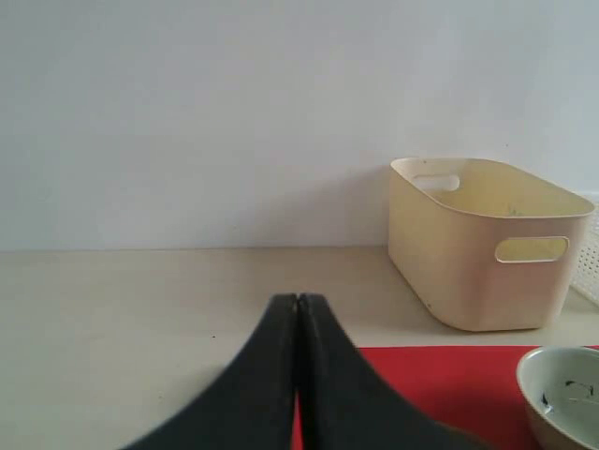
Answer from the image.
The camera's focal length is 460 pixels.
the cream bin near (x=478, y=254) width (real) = 9.6in
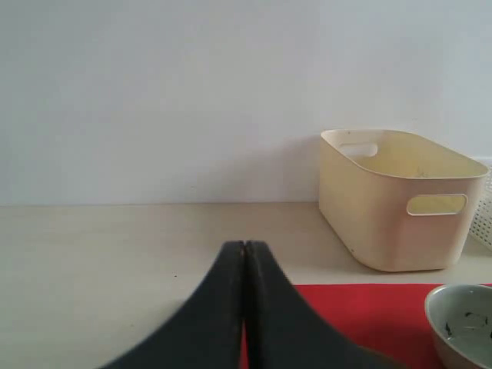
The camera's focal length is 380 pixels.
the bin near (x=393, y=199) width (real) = 9.5in
